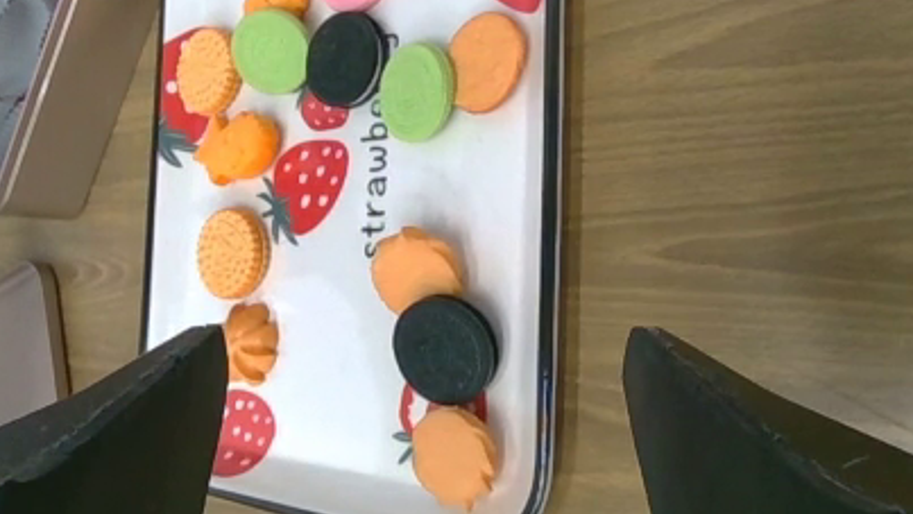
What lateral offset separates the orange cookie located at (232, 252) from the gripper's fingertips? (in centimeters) left by 10.0 cm
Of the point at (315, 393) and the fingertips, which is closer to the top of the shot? the fingertips
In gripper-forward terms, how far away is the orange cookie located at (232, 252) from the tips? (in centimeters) 19.2 cm
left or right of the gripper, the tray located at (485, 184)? right
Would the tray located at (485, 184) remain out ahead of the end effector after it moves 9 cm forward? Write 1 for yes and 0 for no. 1
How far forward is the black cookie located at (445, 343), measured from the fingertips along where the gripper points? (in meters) 0.105 m
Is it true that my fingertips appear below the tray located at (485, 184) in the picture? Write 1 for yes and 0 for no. 1
